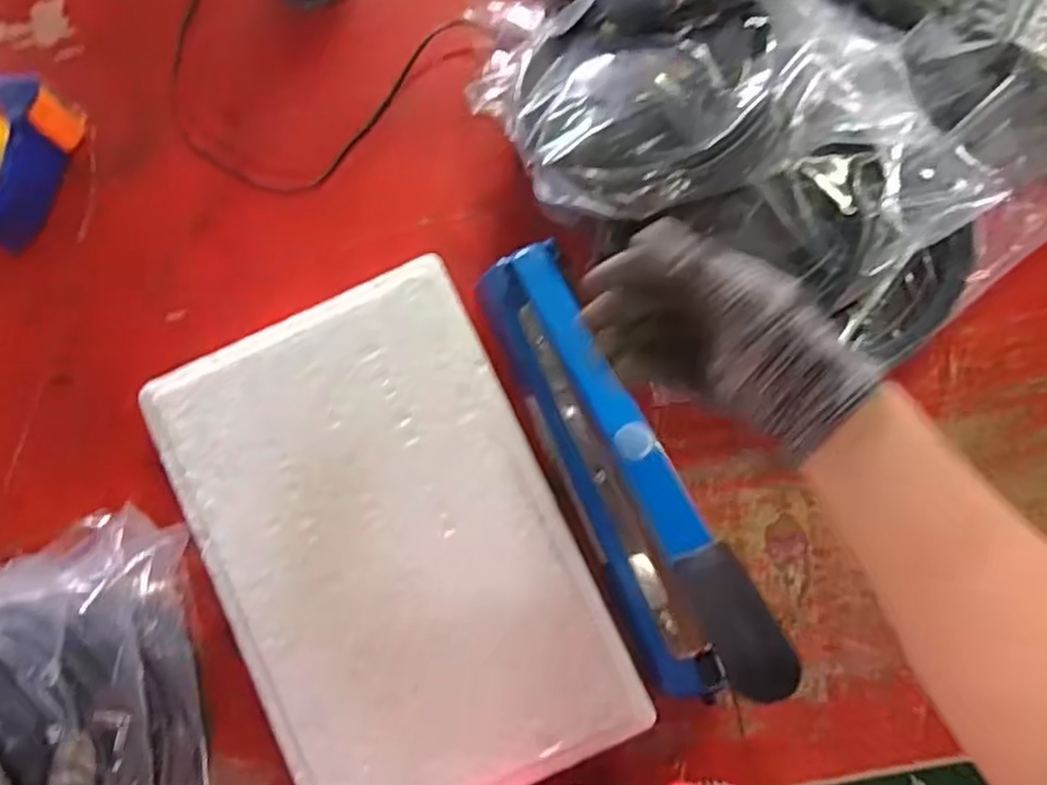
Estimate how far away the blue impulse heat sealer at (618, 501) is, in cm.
54.1
